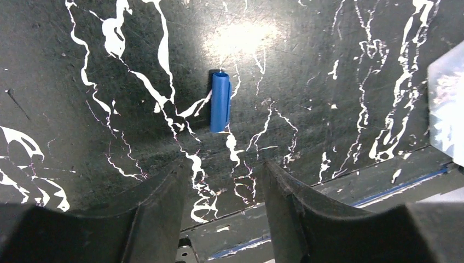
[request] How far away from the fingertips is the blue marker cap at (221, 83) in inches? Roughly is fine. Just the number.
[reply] 2
